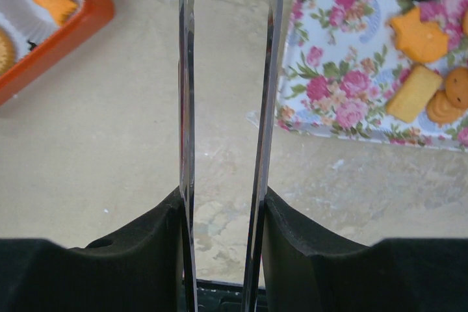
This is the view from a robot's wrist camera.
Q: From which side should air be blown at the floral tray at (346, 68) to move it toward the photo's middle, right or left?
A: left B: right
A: B
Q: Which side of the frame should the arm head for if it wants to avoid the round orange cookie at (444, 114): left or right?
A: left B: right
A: A
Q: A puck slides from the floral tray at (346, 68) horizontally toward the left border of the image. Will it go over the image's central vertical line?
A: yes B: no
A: A
